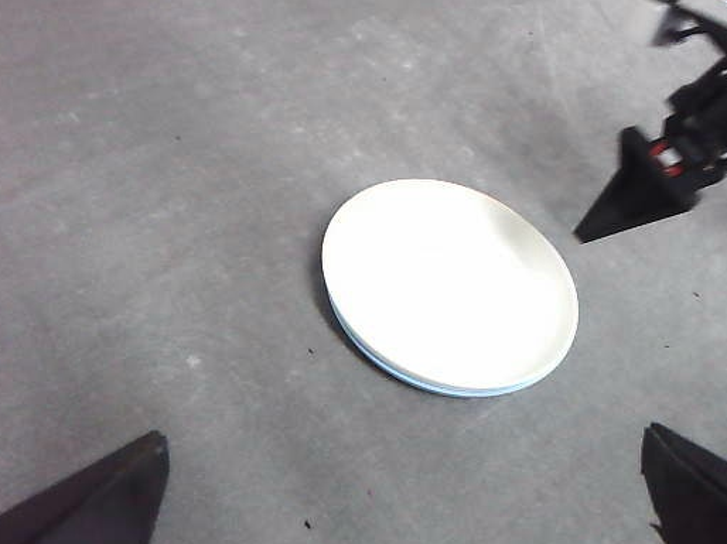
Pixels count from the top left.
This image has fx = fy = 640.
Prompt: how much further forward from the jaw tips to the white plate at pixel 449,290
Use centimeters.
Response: 37.3 centimeters.

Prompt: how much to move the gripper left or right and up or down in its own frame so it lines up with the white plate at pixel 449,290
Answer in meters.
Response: Right by 0.032 meters and down by 0.106 meters.

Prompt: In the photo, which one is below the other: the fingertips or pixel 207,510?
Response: Pixel 207,510.

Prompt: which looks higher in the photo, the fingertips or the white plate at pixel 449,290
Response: The white plate at pixel 449,290.

